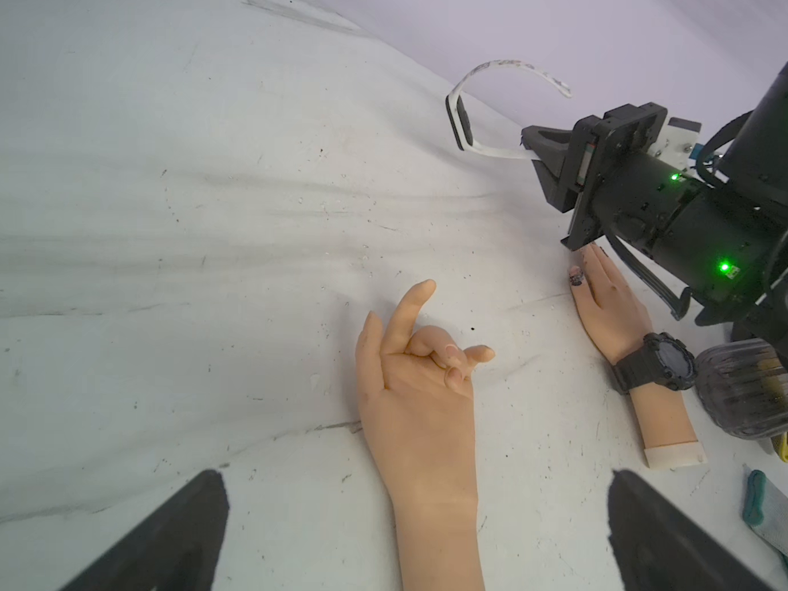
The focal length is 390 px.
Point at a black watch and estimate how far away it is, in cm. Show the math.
Position in the image: (661, 363)
Edge pixels: (652, 332), (655, 382)
Apparent span = √((655 - 652)² + (382 - 332)²) = 50 px
Actual span ≈ 4.5 cm
Distance = focal length × actual span / apparent span = 390 × 4.5 / 50 = 35.1 cm
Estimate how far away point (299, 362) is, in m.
0.264
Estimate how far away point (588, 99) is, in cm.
54.0
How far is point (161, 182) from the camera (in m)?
0.276
